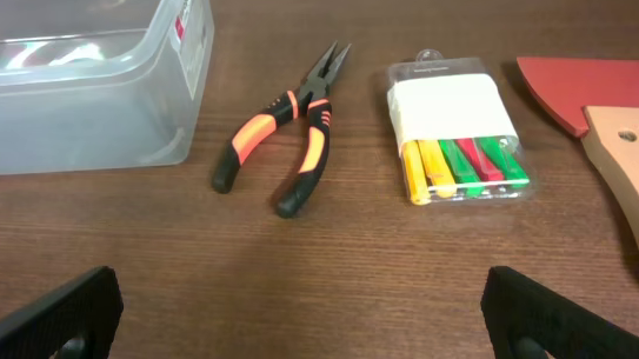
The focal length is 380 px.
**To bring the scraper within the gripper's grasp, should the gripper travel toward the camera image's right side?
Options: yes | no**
yes

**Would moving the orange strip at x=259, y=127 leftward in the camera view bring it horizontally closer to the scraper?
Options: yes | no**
no

